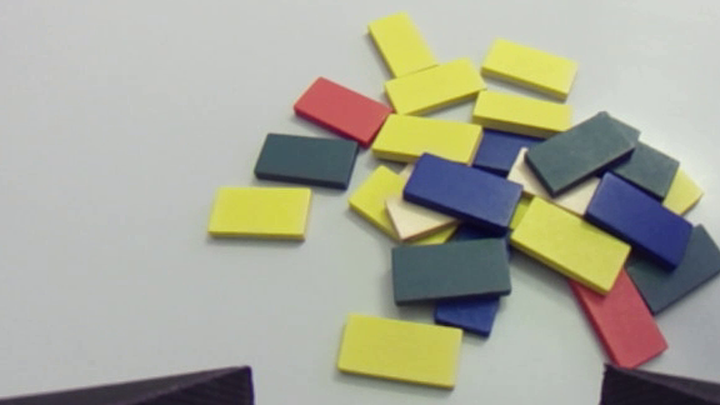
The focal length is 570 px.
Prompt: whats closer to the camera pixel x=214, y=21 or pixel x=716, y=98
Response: pixel x=716, y=98

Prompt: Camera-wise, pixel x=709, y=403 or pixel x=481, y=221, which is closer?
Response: pixel x=709, y=403

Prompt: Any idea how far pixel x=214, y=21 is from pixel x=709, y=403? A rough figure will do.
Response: 30 centimeters

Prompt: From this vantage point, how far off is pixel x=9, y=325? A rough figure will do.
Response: 23 centimeters

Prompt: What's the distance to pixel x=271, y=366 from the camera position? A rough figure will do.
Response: 20 centimeters

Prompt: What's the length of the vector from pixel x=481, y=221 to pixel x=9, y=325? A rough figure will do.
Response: 22 centimeters

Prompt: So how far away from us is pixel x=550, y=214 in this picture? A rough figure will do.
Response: 21 centimeters

